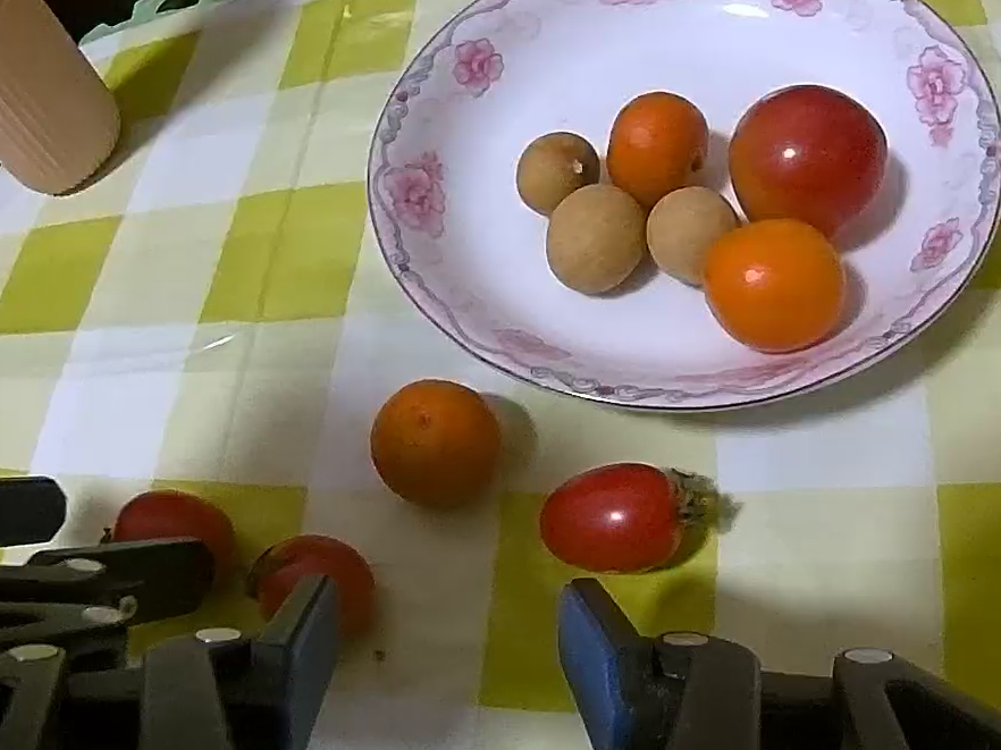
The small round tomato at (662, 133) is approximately 2.7 cm in width.
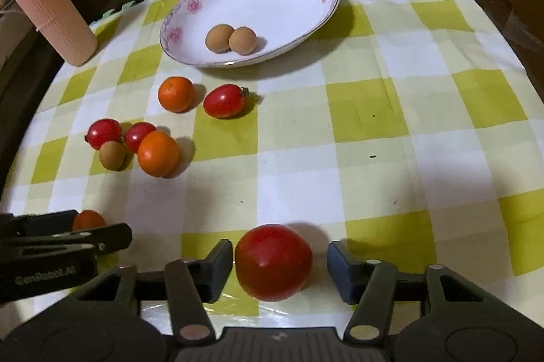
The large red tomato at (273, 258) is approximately 3.6 cm in width.
